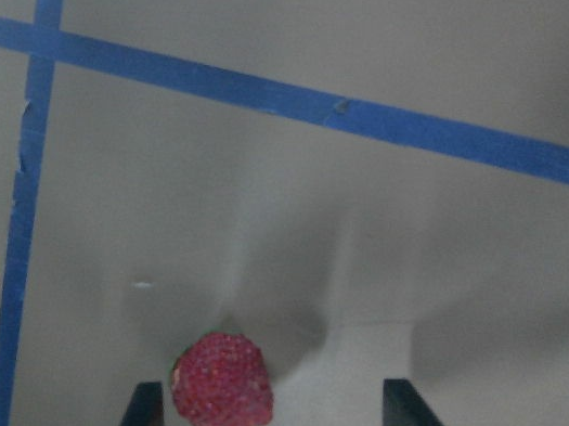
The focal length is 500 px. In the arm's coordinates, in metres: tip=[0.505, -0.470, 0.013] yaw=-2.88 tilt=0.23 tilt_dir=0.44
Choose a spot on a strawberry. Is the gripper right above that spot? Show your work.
Strawberry: at (221, 386)
Spot straight below the gripper: (271, 403)
Offset right in the image ≈ -0.014 m
Offset up in the image ≈ 0.009 m
Image right, in the arm's axes = (cos(yaw), sin(yaw)) = (cos(-2.88), sin(-2.88)) = (-0.966, -0.259)
Image up, in the arm's axes = (-sin(yaw), cos(yaw)) = (0.259, -0.966)
Move = offset right * image right + offset up * image up = -0.014 * (-0.966, -0.259) + 0.009 * (0.259, -0.966) = (0.016, -0.005) m
New position = tip + move = (0.505, -0.470) + (0.016, -0.005) = (0.521, -0.475) m
Distance to move = sqrt(0.016^2 + (-0.005)^2) = 0.017 m
Lined up (within 0.02 m)? 0.017 < 0.02, so yes
